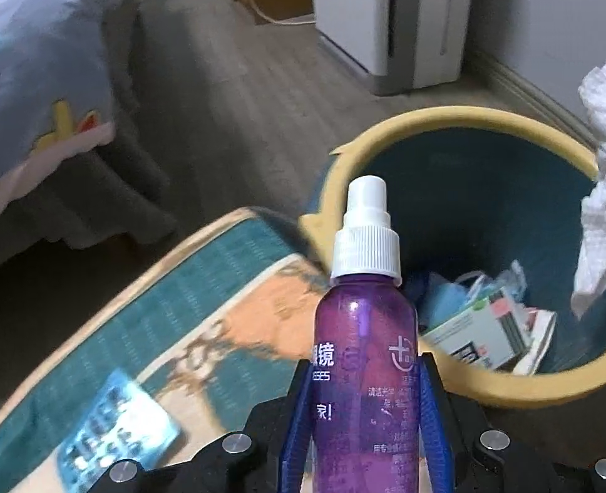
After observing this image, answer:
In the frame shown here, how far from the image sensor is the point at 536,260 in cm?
36.2

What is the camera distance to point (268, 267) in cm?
26.4

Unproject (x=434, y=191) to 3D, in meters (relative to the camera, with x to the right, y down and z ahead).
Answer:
(0.126, -0.055, 0.356)

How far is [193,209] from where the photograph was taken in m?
0.655

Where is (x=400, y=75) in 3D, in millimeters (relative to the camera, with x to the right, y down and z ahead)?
(200, -379, 768)

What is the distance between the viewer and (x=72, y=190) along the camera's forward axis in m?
0.416

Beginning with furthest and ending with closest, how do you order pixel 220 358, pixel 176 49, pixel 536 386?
pixel 176 49, pixel 220 358, pixel 536 386

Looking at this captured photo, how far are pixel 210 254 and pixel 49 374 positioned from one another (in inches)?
6.38

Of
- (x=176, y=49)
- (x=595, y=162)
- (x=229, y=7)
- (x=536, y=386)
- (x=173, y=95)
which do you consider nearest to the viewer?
(x=536, y=386)

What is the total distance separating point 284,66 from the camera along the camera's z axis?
3.093ft

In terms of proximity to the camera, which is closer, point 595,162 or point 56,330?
point 595,162

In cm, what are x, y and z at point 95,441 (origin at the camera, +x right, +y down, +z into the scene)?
(-14.1, 12.0, 20.1)

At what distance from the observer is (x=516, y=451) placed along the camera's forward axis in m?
0.063

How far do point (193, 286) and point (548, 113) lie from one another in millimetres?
757

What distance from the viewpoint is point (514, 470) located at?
0.058m

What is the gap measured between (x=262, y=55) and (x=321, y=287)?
0.963 meters

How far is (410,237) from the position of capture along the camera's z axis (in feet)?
1.298

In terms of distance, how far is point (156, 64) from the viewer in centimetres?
110.2

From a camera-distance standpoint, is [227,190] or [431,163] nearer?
[431,163]

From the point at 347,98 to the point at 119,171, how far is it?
0.527m

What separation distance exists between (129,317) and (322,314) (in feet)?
0.650

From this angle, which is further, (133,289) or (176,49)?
(176,49)

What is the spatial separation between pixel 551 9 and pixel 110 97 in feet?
2.452
